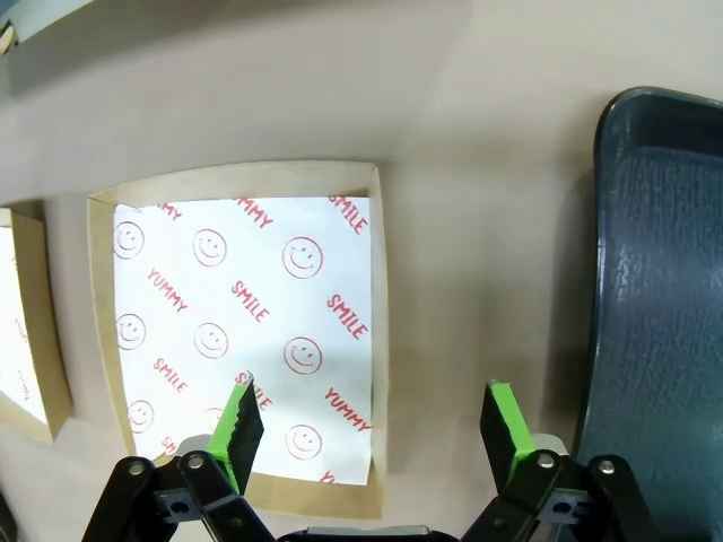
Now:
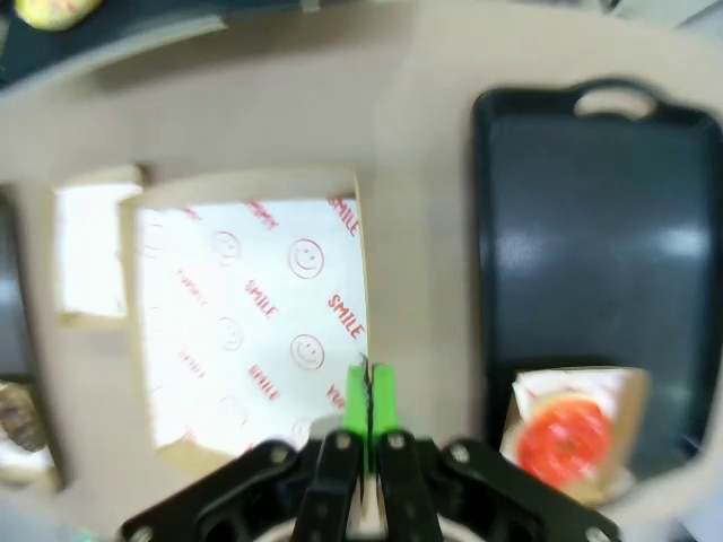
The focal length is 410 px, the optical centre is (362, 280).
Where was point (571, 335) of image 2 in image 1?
[672, 515]
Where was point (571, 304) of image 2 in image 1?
[687, 476]
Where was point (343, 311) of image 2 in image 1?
moved
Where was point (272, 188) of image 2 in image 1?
moved
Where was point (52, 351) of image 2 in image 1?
out of view
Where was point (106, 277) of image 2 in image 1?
[12, 351]
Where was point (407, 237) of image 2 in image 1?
[441, 373]
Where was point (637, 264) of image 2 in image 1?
out of view
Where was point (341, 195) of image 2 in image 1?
moved
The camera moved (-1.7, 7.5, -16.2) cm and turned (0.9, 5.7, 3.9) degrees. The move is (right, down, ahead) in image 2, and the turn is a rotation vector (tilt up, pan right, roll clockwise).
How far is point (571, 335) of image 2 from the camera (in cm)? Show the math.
Match in image 1: (672, 515)
Lens distortion: too large to triangulate
Depth ≈ 33.3 cm
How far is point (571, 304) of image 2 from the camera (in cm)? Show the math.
Match in image 1: (687, 476)
Lens distortion: too large to triangulate
Depth ≈ 32.9 cm
